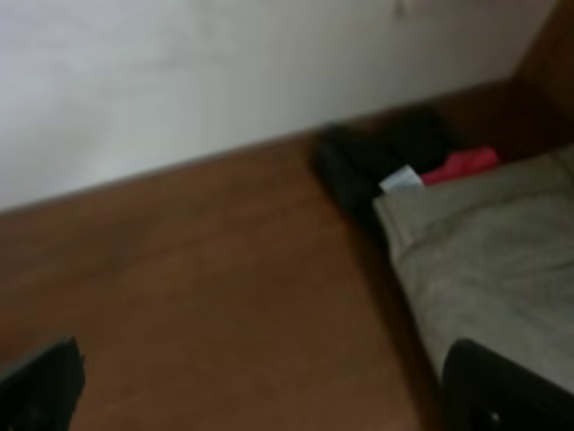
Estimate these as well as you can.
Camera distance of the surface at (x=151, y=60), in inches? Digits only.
13
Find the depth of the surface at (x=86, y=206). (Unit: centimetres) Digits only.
42
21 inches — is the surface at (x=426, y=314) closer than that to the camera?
yes
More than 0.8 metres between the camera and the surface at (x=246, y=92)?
no
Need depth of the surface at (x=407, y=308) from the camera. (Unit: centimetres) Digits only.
37
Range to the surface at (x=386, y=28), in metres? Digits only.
0.41
